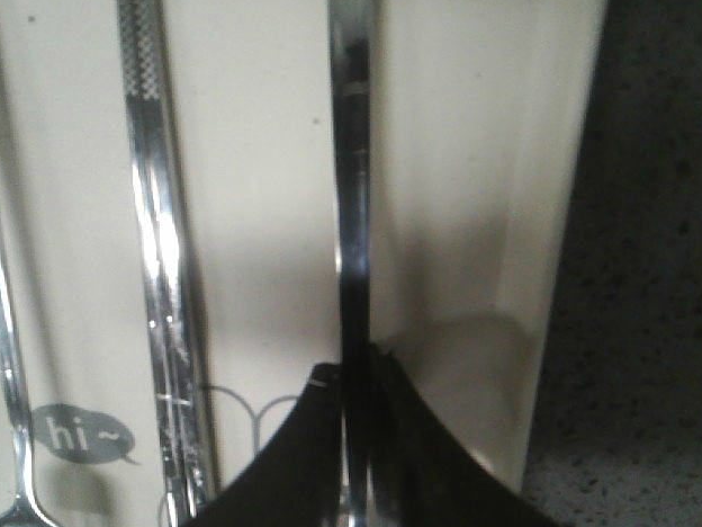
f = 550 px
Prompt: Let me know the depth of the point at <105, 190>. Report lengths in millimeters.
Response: 129 mm

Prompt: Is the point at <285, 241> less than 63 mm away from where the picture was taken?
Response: no

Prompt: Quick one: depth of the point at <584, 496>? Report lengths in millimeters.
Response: 132 mm

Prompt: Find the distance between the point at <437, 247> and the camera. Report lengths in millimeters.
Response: 118 mm

